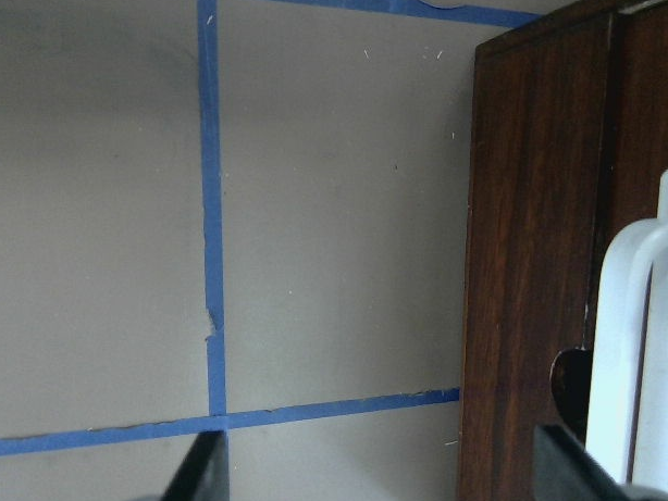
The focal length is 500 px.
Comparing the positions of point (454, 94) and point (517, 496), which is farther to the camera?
point (454, 94)

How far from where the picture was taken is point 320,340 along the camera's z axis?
0.310 meters

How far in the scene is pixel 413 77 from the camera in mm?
298

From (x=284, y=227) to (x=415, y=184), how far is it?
0.279 ft

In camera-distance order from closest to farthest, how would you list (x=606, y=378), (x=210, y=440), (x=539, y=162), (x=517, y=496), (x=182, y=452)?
1. (x=210, y=440)
2. (x=606, y=378)
3. (x=539, y=162)
4. (x=517, y=496)
5. (x=182, y=452)

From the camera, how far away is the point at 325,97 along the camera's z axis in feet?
0.940

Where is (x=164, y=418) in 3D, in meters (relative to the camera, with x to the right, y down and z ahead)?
(-0.098, 0.098, 0.294)

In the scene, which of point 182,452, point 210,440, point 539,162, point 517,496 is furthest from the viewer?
point 182,452

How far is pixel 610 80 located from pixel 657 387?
121 millimetres

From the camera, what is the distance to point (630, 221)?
0.653ft

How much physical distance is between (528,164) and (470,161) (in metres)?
0.064

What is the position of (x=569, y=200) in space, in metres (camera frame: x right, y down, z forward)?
(0.107, -0.023, 0.227)

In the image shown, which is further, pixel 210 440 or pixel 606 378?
pixel 606 378

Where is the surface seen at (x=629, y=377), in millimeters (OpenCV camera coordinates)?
(107, 46, 179)

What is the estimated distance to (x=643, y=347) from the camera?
0.180m

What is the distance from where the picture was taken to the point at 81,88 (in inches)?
10.02

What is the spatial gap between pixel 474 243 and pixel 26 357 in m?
0.259

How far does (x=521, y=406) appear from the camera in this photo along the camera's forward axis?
26.7 centimetres

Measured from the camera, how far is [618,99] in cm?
20.0

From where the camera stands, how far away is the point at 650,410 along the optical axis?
181 mm

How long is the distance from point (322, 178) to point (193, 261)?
8.7cm

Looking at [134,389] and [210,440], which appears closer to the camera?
[210,440]

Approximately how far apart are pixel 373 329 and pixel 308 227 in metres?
0.078
